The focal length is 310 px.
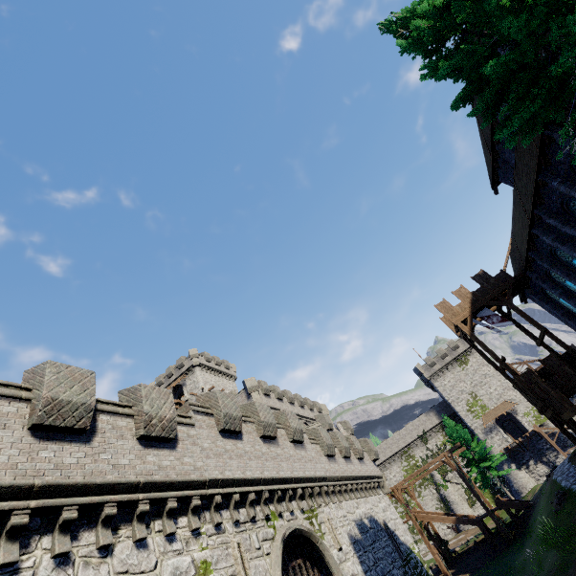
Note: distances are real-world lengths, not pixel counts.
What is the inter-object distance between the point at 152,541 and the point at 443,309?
86.0ft

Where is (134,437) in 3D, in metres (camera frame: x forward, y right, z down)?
(9.53, -4.84, 4.73)

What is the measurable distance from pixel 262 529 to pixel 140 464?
240 inches

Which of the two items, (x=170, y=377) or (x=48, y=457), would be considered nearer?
(x=48, y=457)

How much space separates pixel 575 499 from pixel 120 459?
22371 mm

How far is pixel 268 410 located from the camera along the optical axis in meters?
16.6

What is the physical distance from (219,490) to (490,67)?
53.4ft

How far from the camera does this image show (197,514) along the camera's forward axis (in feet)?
33.0

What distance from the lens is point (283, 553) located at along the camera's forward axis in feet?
41.8

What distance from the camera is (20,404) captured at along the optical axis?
7601mm

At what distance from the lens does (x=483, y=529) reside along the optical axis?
26.8m

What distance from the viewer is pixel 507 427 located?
53519 millimetres

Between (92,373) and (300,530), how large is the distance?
11.2 m

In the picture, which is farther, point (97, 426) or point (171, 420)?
point (171, 420)

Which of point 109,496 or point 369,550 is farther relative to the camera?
point 369,550

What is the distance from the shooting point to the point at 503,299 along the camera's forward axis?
986 inches

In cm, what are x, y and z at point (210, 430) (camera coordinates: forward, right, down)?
(1263, -322, 594)

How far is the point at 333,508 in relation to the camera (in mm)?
17293

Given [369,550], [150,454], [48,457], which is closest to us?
[48,457]

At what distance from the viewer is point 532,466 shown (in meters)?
44.1

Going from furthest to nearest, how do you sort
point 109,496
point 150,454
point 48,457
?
1. point 150,454
2. point 109,496
3. point 48,457

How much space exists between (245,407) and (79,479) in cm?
945

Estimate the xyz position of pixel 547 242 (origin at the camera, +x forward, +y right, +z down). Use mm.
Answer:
(20070, 16907, -2911)
